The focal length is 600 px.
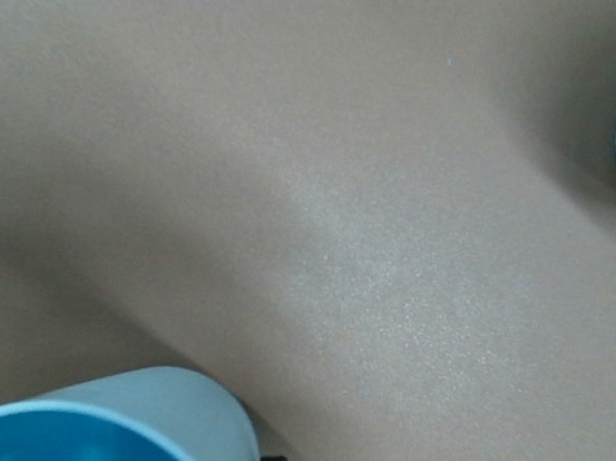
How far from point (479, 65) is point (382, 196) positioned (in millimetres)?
52

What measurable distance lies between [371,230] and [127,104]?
0.09m

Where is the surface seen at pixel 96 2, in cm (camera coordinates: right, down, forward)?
(-6.4, -6.9, 18.4)

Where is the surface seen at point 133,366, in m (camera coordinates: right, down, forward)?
(-0.054, 0.042, 0.182)

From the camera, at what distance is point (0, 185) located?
0.591 feet

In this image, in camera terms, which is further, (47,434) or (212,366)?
(212,366)

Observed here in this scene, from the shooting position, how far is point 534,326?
19.4cm

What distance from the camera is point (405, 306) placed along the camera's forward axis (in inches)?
7.50

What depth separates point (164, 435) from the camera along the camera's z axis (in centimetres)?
11.3

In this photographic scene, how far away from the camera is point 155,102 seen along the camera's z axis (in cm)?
18.5

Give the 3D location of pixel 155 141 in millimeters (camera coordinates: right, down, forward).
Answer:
(-47, -27, 184)

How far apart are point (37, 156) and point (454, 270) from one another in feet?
0.44

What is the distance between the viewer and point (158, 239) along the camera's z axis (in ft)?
0.60

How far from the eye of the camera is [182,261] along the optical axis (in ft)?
0.60

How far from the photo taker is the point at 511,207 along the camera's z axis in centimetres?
19.4

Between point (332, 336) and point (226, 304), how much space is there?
35mm

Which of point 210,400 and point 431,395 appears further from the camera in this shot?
point 431,395

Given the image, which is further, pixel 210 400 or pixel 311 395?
pixel 311 395

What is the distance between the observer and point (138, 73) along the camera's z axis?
18.4cm

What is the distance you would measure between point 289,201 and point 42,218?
7.6cm
